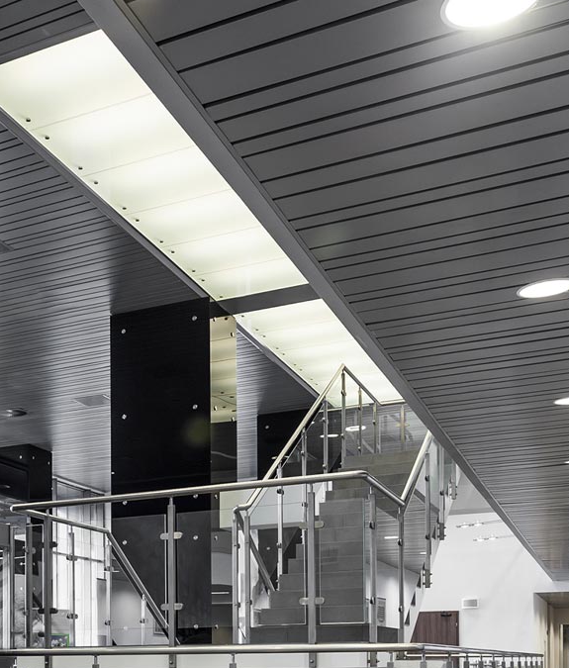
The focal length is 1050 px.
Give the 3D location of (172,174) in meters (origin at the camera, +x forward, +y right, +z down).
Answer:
(8.42, -0.89, -1.26)

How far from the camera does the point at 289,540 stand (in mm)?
7232

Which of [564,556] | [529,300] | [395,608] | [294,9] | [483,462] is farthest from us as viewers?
[564,556]

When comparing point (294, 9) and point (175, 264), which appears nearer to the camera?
point (294, 9)

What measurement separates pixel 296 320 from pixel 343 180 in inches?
341

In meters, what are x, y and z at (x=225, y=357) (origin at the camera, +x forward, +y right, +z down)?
(11.14, -0.63, 0.25)

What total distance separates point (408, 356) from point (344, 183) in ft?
8.03

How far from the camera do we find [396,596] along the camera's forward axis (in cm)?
709

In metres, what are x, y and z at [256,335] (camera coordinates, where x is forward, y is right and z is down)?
(12.83, -0.34, 0.03)

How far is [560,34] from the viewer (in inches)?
118

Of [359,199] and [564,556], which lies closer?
[359,199]

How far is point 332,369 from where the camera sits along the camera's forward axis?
14.6 meters

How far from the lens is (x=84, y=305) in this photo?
33.7 ft

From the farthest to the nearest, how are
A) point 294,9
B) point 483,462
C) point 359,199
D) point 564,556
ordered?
point 564,556
point 483,462
point 359,199
point 294,9

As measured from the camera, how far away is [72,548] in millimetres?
7956

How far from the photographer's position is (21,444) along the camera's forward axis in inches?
621

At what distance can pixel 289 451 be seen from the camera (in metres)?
12.0

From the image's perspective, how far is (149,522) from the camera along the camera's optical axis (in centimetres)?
779

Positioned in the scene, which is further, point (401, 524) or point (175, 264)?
point (175, 264)

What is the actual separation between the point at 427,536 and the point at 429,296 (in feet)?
15.9

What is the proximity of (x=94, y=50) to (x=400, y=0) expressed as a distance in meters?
4.33

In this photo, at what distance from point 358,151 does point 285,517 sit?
4177mm

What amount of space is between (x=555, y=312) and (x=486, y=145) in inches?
75.9
